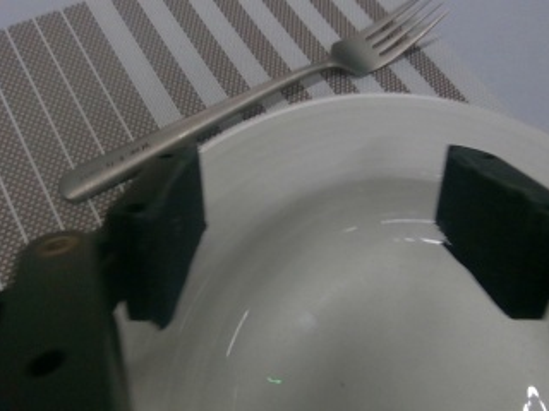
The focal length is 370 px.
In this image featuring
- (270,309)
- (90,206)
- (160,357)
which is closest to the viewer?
(160,357)

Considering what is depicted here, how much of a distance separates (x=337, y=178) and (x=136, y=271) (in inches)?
2.95

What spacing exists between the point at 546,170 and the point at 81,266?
0.15m

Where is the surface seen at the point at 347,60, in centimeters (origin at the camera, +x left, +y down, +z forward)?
(-3.5, -7.0, 17.6)

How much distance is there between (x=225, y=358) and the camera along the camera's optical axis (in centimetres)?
11.7

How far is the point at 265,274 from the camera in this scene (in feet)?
0.41

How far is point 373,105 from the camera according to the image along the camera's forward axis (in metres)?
0.13

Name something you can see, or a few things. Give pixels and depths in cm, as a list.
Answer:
- slim metal fork (357, 55): 17.6 cm

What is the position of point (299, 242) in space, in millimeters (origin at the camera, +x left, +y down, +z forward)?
(-9, 13, 129)

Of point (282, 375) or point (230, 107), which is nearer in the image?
point (282, 375)

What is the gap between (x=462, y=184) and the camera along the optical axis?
0.302 ft

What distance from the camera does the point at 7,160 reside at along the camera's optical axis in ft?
0.51

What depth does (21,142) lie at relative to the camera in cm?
15.7

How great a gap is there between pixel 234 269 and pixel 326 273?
0.112 feet

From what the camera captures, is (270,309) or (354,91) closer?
(270,309)

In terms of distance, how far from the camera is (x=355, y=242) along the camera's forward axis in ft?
0.44

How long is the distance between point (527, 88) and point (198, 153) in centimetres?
17.9

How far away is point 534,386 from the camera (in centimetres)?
12.3
